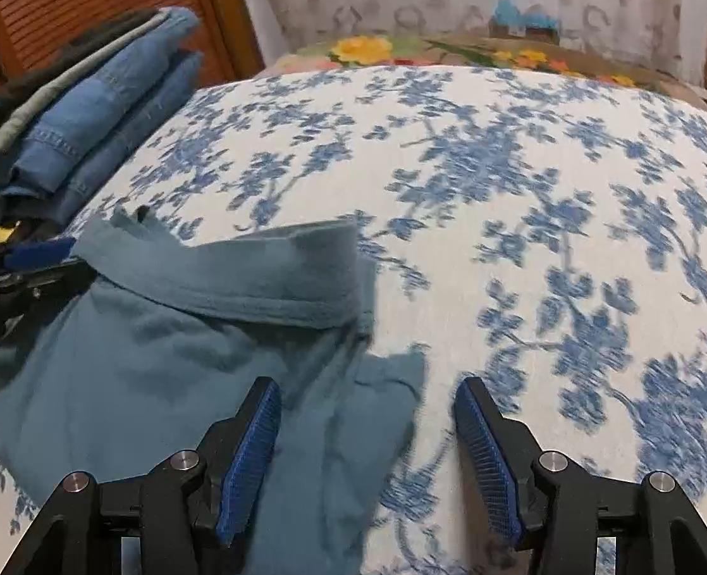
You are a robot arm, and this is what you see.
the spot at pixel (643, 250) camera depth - 0.144 m
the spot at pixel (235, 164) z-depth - 0.253 m
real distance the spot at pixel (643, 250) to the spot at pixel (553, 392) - 0.088 m
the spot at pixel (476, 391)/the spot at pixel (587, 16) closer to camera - The spot at pixel (476, 391)
